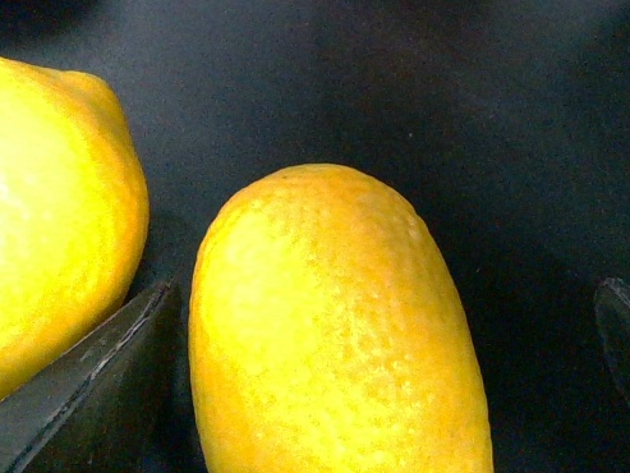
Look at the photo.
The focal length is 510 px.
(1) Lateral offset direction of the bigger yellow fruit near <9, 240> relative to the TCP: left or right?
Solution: left
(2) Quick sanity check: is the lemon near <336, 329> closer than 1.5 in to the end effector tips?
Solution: yep
